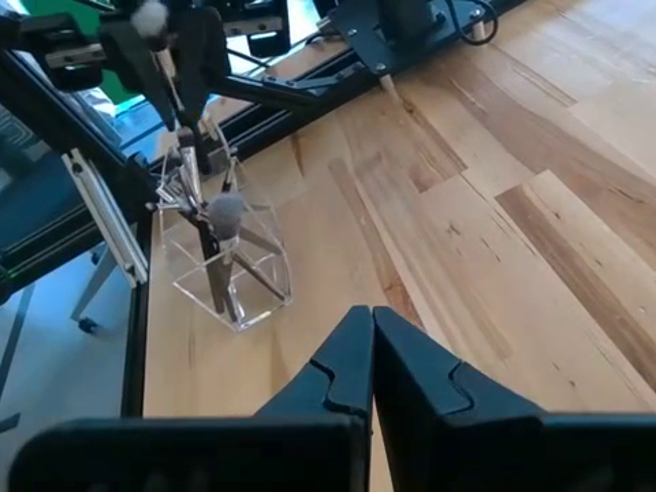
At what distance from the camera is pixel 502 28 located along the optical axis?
1.468 feet

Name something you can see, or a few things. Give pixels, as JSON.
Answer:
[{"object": "clear container", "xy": [231, 274]}]

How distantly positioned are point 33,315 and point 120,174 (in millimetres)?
1985

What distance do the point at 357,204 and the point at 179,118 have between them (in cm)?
15.9

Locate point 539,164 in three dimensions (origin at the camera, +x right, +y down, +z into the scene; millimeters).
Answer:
(158, -61, 326)

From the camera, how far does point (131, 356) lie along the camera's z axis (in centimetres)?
38.7

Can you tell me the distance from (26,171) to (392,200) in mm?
1780

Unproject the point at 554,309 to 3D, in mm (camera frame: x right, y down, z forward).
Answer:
(134, 38, 258)

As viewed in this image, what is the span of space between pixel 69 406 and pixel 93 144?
1.48 m

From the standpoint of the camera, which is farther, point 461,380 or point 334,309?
point 334,309

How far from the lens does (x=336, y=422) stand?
34 mm

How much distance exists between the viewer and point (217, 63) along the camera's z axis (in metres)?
0.34

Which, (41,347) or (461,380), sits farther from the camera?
(41,347)

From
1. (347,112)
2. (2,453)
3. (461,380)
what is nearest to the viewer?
(461,380)

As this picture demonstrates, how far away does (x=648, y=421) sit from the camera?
34 millimetres

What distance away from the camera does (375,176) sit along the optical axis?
39.4 cm

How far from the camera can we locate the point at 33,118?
412mm

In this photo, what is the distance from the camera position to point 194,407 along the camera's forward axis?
1.070ft
